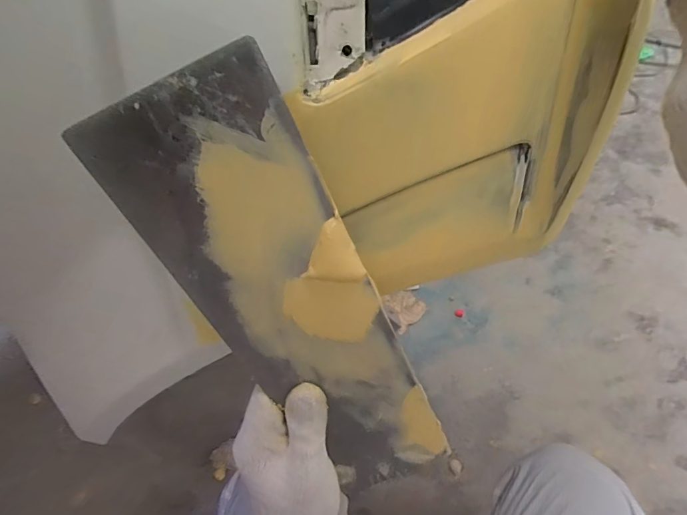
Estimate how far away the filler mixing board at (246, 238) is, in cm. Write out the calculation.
Endpoints: (202, 56), (406, 461)
Actual size ≈ 29.1 cm
Size in the image = √((406 - 202)² + (461 - 56)²) = 453 px
Focal length ≈ 410 px
Depth = focal length · actual size / size in the image = 410 · 29.1 / 453 = 26.3 cm
